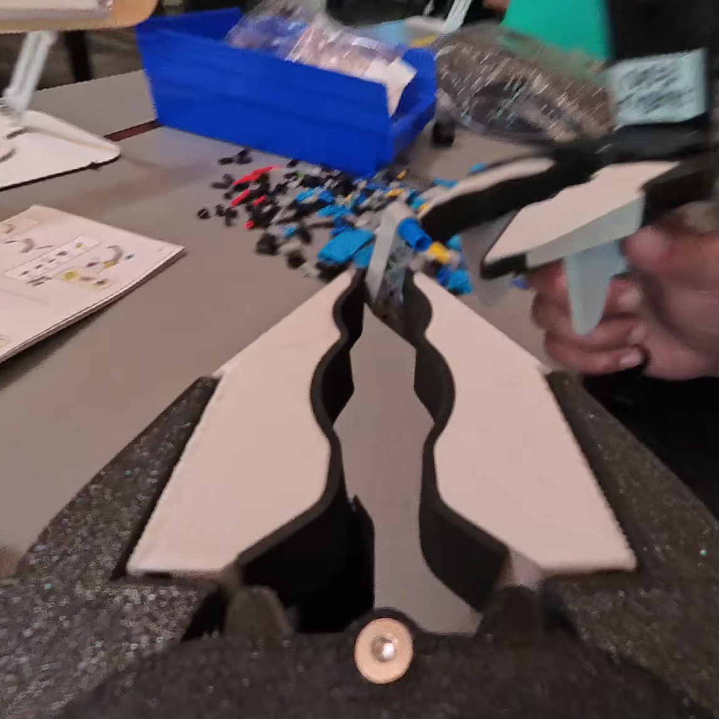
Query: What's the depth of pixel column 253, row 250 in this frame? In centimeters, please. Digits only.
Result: 40.1
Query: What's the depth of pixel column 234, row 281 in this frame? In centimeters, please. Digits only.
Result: 36.9
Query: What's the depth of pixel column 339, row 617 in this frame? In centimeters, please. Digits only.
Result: 20.8
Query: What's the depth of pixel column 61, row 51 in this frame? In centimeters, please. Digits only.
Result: 304.2
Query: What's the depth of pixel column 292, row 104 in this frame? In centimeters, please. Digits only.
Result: 50.2
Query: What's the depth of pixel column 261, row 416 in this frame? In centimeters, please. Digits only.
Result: 8.7
